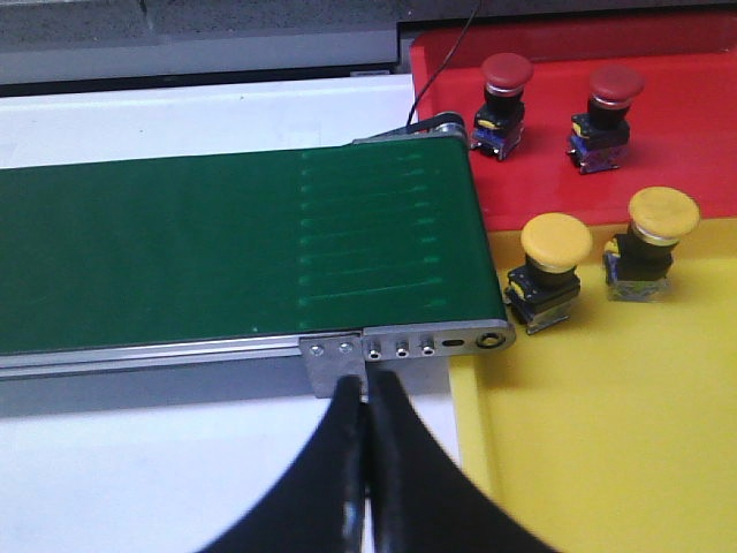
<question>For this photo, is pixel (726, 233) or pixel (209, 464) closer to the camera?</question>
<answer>Pixel (209, 464).</answer>
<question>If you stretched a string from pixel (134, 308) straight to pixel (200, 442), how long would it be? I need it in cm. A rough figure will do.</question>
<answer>9 centimeters.</answer>
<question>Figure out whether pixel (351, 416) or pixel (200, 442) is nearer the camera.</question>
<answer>Pixel (351, 416).</answer>
